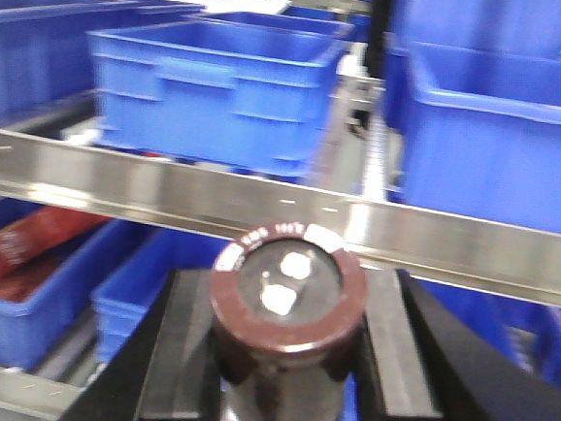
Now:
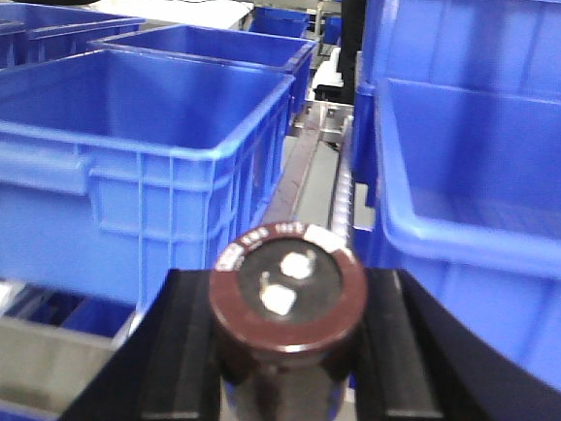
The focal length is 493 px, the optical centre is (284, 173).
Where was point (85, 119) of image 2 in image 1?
hidden
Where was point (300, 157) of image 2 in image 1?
[336, 123]
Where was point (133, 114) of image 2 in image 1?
hidden
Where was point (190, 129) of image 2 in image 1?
hidden
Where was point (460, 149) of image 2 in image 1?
hidden
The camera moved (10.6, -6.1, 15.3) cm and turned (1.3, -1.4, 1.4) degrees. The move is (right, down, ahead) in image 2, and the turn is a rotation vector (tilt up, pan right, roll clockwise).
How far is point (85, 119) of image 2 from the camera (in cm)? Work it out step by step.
In image 1: hidden, so can't triangulate
Depth by eye ~ 72.9 cm
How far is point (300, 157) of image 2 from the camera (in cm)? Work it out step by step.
In image 1: (336, 123)
Lens distortion: small
Without the rotation = (336, 123) rotated by (-1.3, 1.4, -1.4) degrees = (347, 133)
Parallax in x = 347 - 300 = 47 px
Pixels from centre = 347 - 284 = 63 px
Depth = (focal length * move right - pixels from centre * move ahead) / parallax = (493 * 10.6 - 63 * 15.3) / 47 = (5225.8 - 963.9) / 47 = 4261.9 / 47 = 90.7 cm
